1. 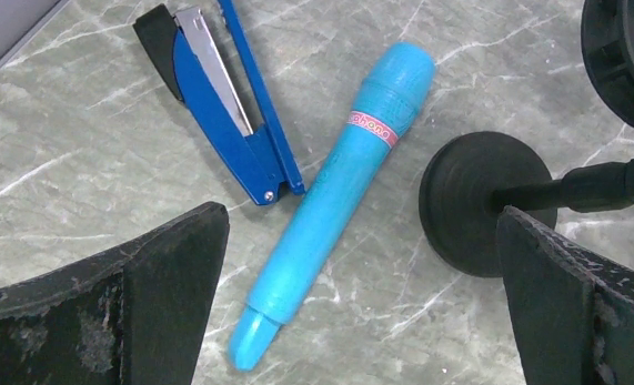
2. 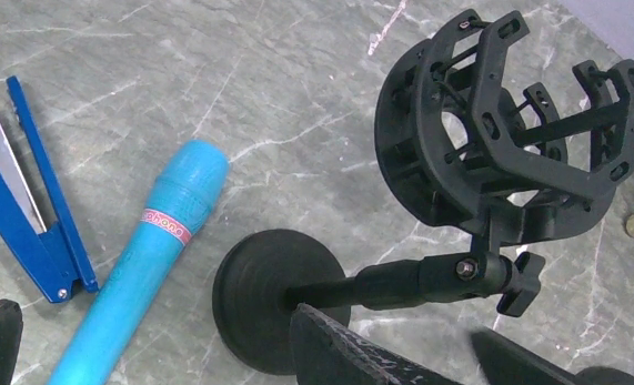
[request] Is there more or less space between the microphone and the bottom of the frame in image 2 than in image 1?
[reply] Less.
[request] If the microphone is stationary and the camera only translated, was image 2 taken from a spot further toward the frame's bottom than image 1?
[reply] No.
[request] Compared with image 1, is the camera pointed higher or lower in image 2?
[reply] Higher.
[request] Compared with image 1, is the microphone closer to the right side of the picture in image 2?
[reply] No.
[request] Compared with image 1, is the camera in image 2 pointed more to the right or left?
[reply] Right.
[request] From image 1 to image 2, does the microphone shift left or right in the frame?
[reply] Left.
